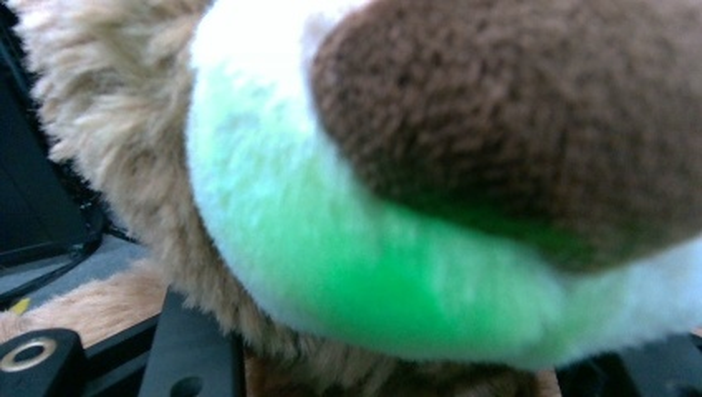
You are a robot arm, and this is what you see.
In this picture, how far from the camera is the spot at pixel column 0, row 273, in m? 1.377 meters
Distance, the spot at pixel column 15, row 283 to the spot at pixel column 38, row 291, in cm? 11.2 centimeters
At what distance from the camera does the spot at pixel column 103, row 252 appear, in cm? 149.8 centimeters
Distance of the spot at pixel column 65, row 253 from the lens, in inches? 57.6 inches
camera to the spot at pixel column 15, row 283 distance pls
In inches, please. 52.7 inches
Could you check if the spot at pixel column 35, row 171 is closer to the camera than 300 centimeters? yes
